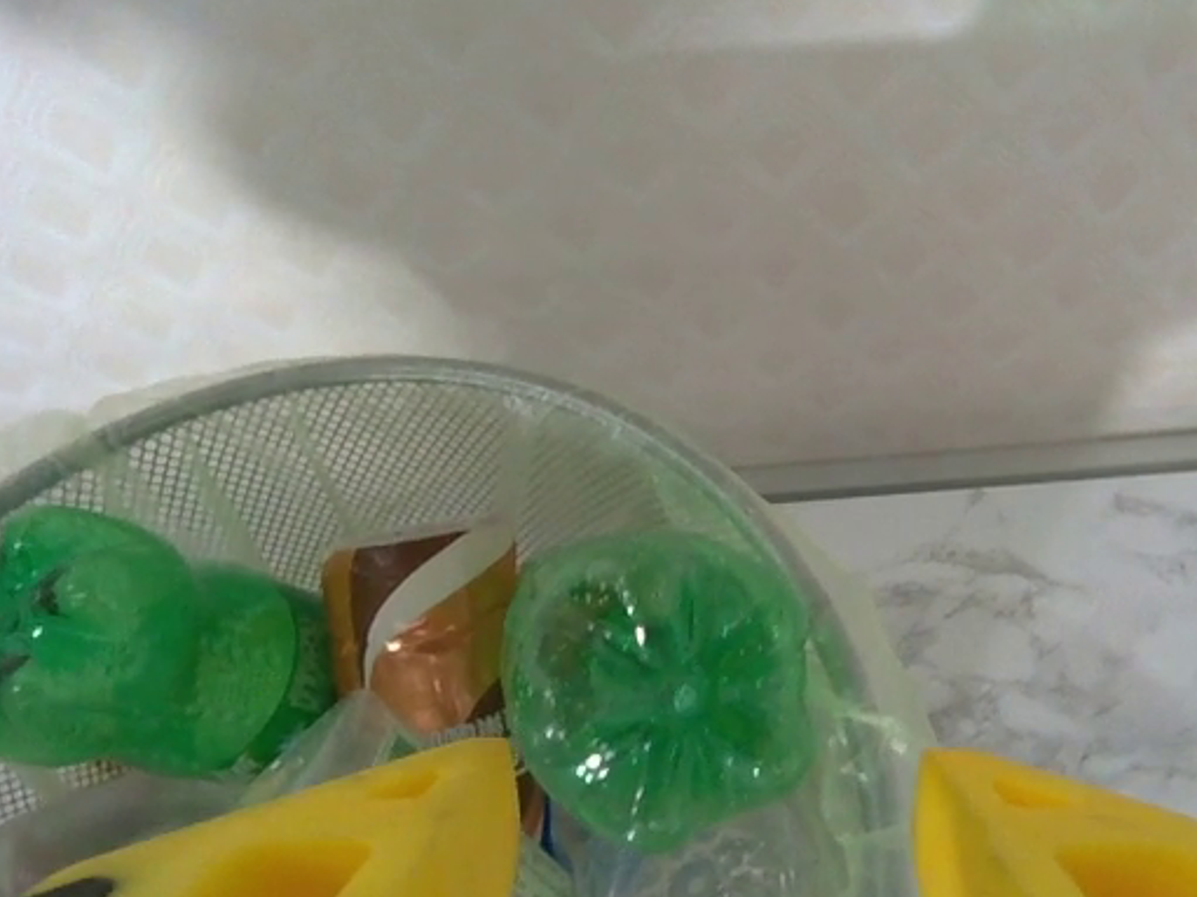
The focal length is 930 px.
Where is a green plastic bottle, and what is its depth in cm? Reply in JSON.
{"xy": [652, 645], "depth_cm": 19.4}
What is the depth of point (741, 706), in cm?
19.4
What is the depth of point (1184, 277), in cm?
48.8
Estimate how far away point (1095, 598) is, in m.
0.515
